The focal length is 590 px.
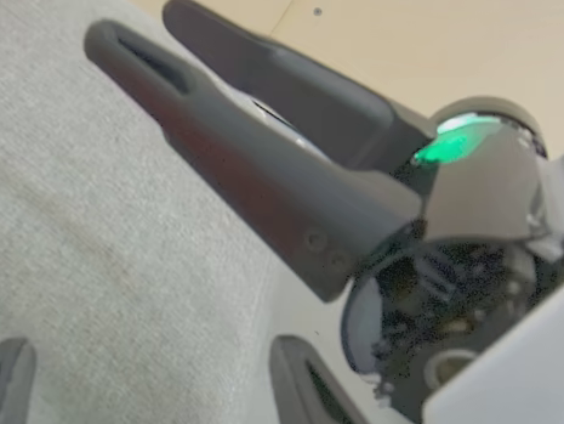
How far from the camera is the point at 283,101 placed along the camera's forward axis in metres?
0.163

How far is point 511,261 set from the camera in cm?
10.9

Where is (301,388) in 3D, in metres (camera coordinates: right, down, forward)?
(0.003, 0.027, 0.093)

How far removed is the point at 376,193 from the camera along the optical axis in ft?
0.376

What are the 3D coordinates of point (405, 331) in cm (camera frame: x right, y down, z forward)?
(2.3, 2.3, 11.9)

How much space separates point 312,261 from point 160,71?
47 millimetres

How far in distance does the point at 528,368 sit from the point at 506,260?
0.059ft

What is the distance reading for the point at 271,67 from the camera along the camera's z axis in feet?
0.521

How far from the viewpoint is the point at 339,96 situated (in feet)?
0.522

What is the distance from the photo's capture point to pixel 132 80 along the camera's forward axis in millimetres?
120

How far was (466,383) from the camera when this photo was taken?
0.108 metres

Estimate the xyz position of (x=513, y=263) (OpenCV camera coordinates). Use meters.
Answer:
(0.037, 0.009, 0.109)

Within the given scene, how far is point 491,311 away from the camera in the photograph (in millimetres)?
109

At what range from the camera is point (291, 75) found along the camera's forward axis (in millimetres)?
159
